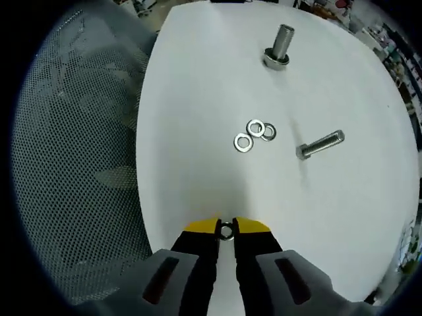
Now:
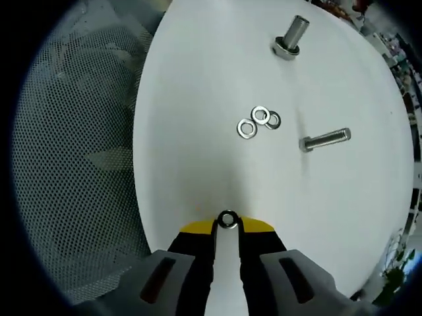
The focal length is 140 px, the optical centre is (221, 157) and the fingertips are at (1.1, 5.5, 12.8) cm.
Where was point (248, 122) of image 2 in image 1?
[244, 136]
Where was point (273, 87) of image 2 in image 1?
[266, 99]
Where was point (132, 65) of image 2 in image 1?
[131, 85]
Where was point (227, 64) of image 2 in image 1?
[221, 80]
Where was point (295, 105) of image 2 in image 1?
[289, 114]
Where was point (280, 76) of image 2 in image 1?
[272, 87]
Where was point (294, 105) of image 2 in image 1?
[288, 114]
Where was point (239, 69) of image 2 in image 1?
[232, 84]
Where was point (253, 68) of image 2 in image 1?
[245, 82]
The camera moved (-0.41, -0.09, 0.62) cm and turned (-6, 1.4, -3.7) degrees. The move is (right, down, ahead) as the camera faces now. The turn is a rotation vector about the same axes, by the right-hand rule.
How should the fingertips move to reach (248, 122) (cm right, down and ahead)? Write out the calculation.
Match in image 1: (244, 136)
Lens distortion: small
Without the rotation = (244, 136) rotated by (6, -1.4, 3.7) degrees = (243, 122)
Shift in x = 243 − 248 = -5 px, too small to triangulate
Depth ≈ 13.0 cm
Right of the camera ≈ 2.6 cm
Down from the camera ≈ -3.5 cm
Offset = (right, down, depth) − fingertips = (2.6, -3.5, 13.0) − (1.1, 5.5, 12.8) = (1.5, -9.0, 0.2) cm
Is that point where the fingertips would close? no
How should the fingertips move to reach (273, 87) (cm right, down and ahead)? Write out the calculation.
Match in image 1: (266, 99)
Lens distortion: too large to triangulate
Depth ≈ 13.4 cm
Right of the camera ≈ 5.9 cm
Down from the camera ≈ -7.8 cm
Offset = (right, down, depth) − fingertips = (5.9, -7.8, 13.4) − (1.1, 5.5, 12.8) = (4.8, -13.3, 0.6) cm
Is that point where the fingertips would close? no
